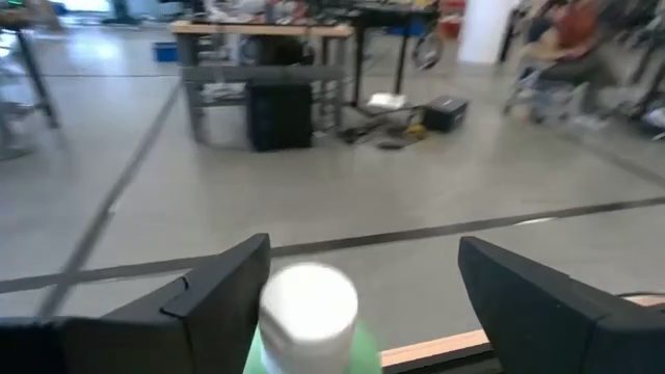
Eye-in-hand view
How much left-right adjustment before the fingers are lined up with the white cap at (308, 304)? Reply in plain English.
I need to move sideways to line up with the white cap at (308, 304), and the move is 0.7 in left.

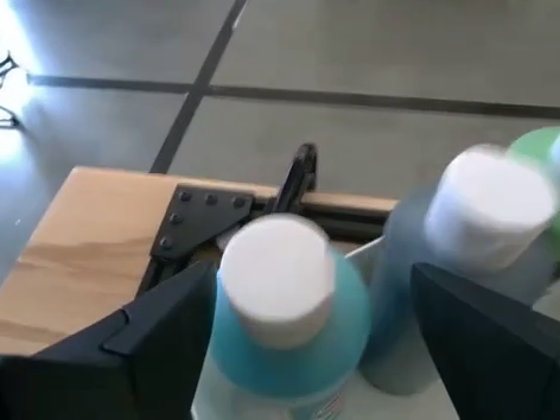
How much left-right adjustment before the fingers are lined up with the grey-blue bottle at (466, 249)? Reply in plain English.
I need to move sideways to line up with the grey-blue bottle at (466, 249), and the move is 1.5 in right.

